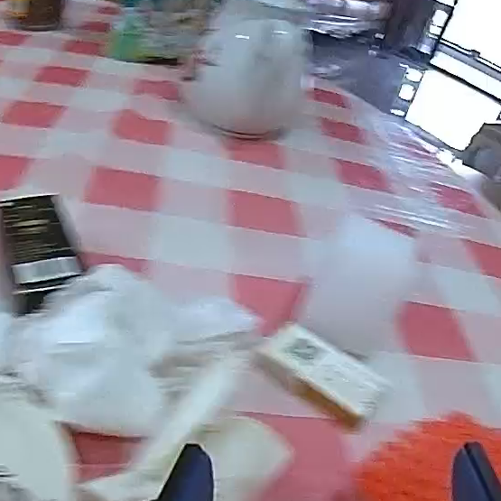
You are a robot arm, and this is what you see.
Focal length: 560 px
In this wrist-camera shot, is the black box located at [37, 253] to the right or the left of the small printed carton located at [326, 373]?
left
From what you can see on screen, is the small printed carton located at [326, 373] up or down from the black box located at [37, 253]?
down
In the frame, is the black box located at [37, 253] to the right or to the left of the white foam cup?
left
